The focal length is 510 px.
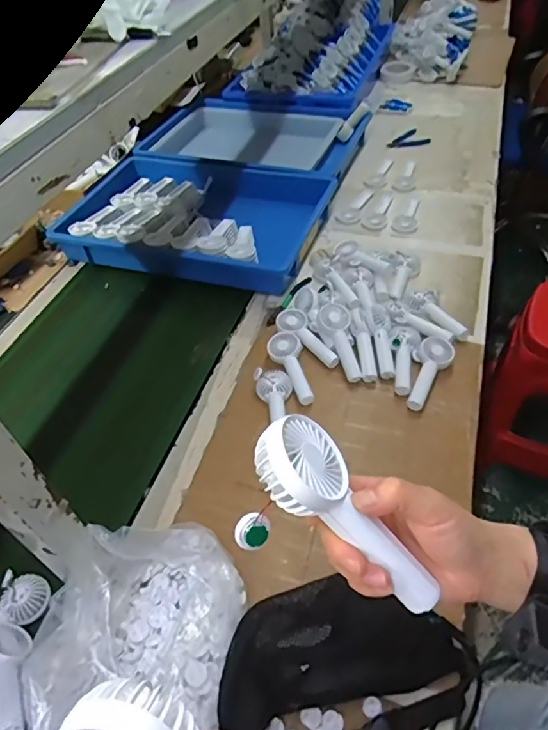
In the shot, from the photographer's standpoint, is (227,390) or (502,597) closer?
(502,597)

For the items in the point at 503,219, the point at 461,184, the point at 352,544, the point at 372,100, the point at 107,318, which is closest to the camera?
the point at 352,544

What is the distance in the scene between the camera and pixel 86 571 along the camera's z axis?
50.5 centimetres

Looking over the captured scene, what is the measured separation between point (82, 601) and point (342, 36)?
170.4 cm

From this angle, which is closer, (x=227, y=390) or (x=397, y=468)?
(x=397, y=468)

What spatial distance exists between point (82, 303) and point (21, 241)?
21.5cm

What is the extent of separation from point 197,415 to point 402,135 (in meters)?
1.040

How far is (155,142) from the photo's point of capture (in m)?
1.442

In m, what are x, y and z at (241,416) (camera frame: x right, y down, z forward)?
(-0.053, 0.083, 0.827)

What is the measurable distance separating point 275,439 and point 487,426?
1.257 metres

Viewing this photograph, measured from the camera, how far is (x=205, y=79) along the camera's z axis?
153.9 cm

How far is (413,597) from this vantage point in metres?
0.308

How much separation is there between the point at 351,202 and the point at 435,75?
746 millimetres

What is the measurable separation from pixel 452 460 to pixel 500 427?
0.718 meters

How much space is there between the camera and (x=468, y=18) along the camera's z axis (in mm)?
1865

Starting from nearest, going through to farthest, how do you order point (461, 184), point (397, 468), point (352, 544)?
point (352, 544), point (397, 468), point (461, 184)

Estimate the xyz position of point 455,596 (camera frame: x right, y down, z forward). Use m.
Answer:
(0.113, 0.144, 0.319)

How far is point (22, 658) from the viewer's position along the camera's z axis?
23.05 inches

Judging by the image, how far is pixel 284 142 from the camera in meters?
1.467

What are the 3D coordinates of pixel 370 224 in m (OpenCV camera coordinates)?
(0.220, -0.320, 1.162)

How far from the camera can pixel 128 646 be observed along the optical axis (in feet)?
1.790

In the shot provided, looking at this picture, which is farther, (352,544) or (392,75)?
(392,75)

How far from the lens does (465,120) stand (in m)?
1.452
